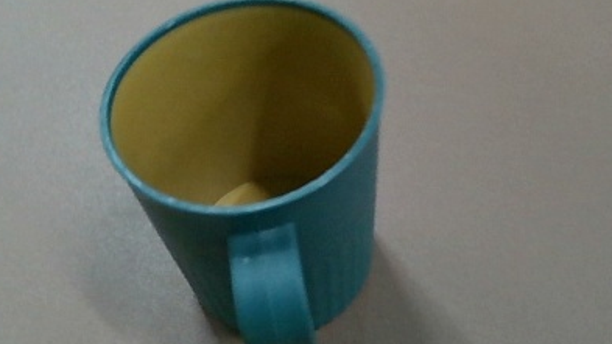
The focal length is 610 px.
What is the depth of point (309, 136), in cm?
23.9
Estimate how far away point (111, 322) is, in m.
0.239
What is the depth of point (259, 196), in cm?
26.1
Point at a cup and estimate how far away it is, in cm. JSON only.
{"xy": [246, 164], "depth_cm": 25.6}
